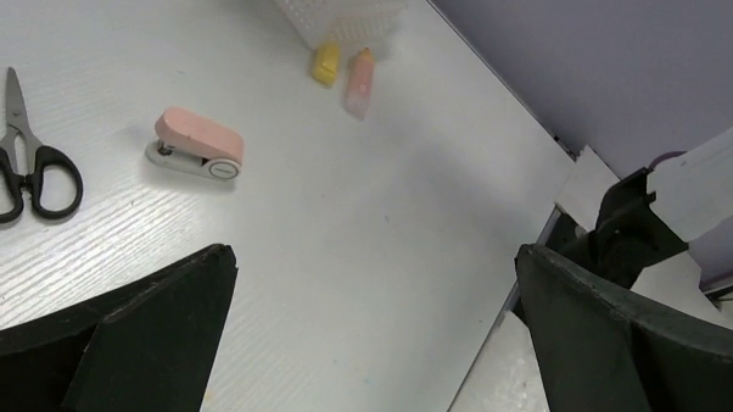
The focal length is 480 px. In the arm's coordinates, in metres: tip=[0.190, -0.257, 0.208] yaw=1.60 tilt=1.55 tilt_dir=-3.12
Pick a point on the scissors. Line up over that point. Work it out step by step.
Scissors: at (42, 156)
Where the gripper would land: (210, 402)
Gap right in the image: about -0.135 m
Gap up in the image: about 0.122 m
Image right, in the arm's axes = (cos(yaw), sin(yaw)) = (cos(1.60), sin(1.60)) = (-0.029, 1.000)
Image up, in the arm's axes = (-sin(yaw), cos(yaw)) = (-1.000, -0.029)
Move = gap right * image right + gap up * image up = -0.135 * (-0.029, 1.000) + 0.122 * (-1.000, -0.029) = (-0.118, -0.139) m
Goal = tip + move = (0.190, -0.257) + (-0.118, -0.139) = (0.072, -0.396) m
Length of the move = sqrt((-0.118)^2 + (-0.139)^2) = 0.182 m
Lined up before moving (within 0.02 m)? 0.182 >= 0.02, so no
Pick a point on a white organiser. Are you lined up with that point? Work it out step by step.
White organiser: at (334, 1)
Where the gripper would land: (210, 402)
Gap right in the image: about 0.016 m
Gap up in the image: about 0.352 m
Image right, in the arm's axes = (cos(yaw), sin(yaw)) = (cos(1.60), sin(1.60)) = (-0.029, 1.000)
Image up, in the arm's axes = (-sin(yaw), cos(yaw)) = (-1.000, -0.029)
Move = gap right * image right + gap up * image up = 0.016 * (-0.029, 1.000) + 0.352 * (-1.000, -0.029) = (-0.352, 0.006) m
Goal = tip + move = (0.190, -0.257) + (-0.352, 0.006) = (-0.162, -0.251) m
Length of the move = sqrt((-0.352)^2 + 0.006^2) = 0.352 m
Lined up (within 0.02 m)? 0.352 >= 0.02, so no
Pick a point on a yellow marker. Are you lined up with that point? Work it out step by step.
Yellow marker: at (329, 54)
Where the gripper would land: (210, 402)
Gap right in the image: about 0.035 m
Gap up in the image: about 0.337 m
Image right, in the arm's axes = (cos(yaw), sin(yaw)) = (cos(1.60), sin(1.60)) = (-0.029, 1.000)
Image up, in the arm's axes = (-sin(yaw), cos(yaw)) = (-1.000, -0.029)
Move = gap right * image right + gap up * image up = 0.035 * (-0.029, 1.000) + 0.337 * (-1.000, -0.029) = (-0.338, 0.025) m
Goal = tip + move = (0.190, -0.257) + (-0.338, 0.025) = (-0.148, -0.232) m
Length of the move = sqrt((-0.338)^2 + 0.025^2) = 0.339 m
Lined up (within 0.02 m)? 0.339 >= 0.02, so no
